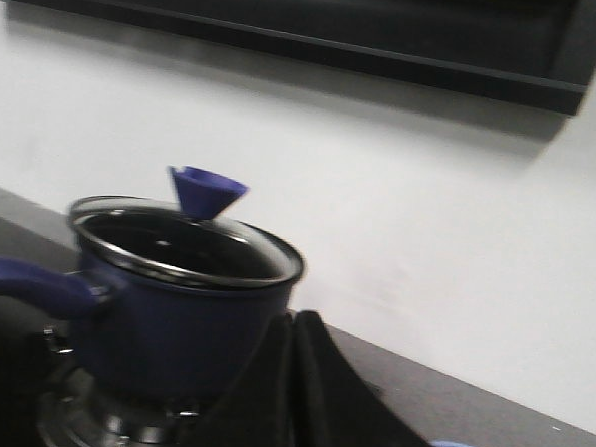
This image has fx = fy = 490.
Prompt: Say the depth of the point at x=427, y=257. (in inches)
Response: 23.0in

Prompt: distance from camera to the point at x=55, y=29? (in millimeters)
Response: 779mm

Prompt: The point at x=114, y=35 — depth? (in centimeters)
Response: 73.2cm

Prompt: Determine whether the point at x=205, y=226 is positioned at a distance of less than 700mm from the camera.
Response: yes

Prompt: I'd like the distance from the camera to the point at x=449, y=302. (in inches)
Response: 22.9in

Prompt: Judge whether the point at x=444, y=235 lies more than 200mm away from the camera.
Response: yes

